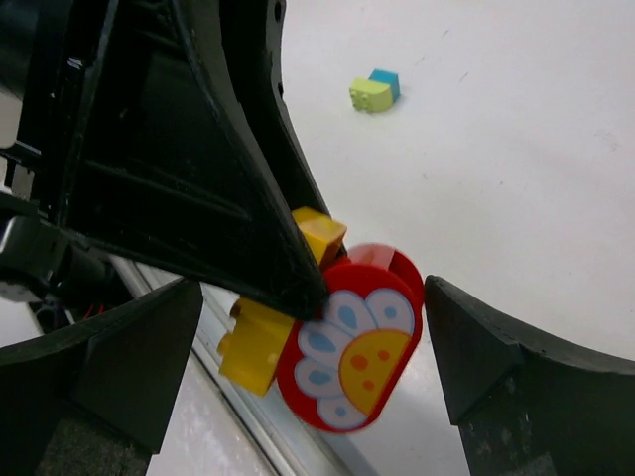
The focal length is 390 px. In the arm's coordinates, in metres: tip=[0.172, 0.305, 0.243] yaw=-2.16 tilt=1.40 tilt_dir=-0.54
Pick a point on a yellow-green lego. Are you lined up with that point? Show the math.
Yellow-green lego: pixel (371, 96)
Where the gripper would land, going straight down: (311, 285)
Error right in the image ≈ 0.006 m
Error up in the image ≈ 0.317 m
Image right, in the arm's axes = (cos(yaw), sin(yaw)) = (cos(-2.16), sin(-2.16)) = (-0.556, -0.831)
Image up, in the arm's axes = (-sin(yaw), cos(yaw)) = (0.831, -0.556)
Move = error right × image right + error up × image up = 0.006 × (-0.556, -0.831) + 0.317 × (0.831, -0.556) = (0.260, -0.181) m
New position = tip + move = (0.172, 0.305) + (0.260, -0.181) = (0.432, 0.124) m
Distance to move = √(0.260² + (-0.181)²) = 0.317 m
Lined up (within 0.02 m)? 0.317 ≥ 0.02, so no
